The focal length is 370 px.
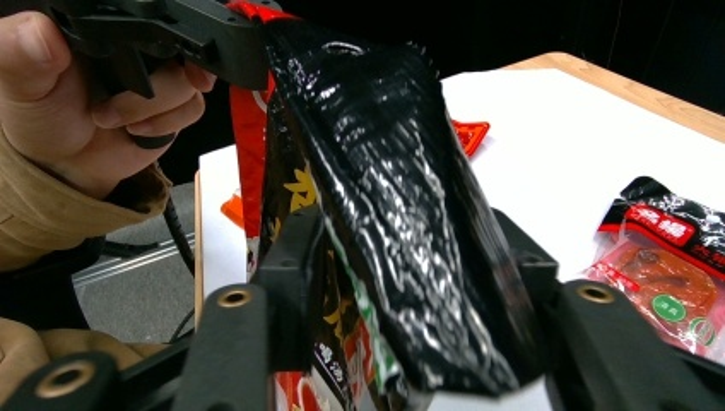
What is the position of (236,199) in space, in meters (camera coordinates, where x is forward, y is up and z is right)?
(0.401, 0.006, -0.135)

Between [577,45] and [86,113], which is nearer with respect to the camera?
[86,113]

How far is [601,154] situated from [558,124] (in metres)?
0.067

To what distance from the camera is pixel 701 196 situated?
1.035 feet

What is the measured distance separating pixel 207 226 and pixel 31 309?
18.6 cm

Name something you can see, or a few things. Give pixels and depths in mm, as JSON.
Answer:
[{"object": "packet", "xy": [385, 154], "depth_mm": 66}]

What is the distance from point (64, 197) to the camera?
0.238 metres

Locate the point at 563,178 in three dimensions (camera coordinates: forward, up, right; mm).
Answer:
(357, 25, 194)

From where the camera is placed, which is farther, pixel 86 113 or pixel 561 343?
pixel 86 113

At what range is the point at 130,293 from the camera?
122.8 cm

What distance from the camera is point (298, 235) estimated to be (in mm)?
85

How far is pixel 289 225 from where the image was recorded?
9.0cm

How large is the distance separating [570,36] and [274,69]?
1.533 m

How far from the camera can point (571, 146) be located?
0.390 meters

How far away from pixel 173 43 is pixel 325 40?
0.199ft

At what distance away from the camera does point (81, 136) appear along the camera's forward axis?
7.94 inches

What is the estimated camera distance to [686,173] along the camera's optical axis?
33.6 cm

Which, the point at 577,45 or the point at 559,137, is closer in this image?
the point at 559,137
